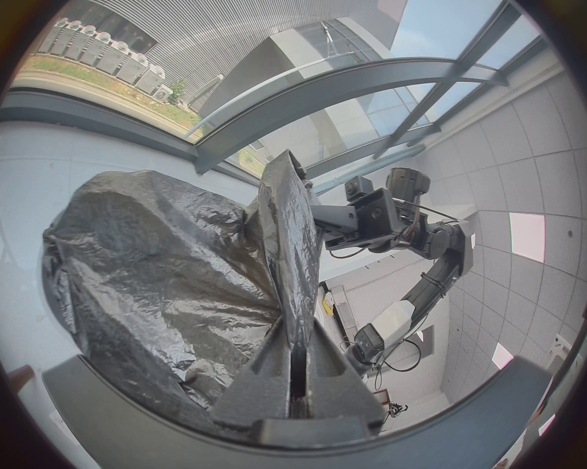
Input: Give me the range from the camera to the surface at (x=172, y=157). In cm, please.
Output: 61.6 cm.
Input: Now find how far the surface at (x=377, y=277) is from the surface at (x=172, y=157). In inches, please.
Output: About 150.2 in apart.
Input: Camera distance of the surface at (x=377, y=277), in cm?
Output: Its depth is about 321.9 cm.
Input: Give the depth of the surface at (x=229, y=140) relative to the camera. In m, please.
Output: 0.725 m or so.
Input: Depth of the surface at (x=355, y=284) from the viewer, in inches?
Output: Around 132.8 in.
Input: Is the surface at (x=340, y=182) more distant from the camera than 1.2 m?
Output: Yes
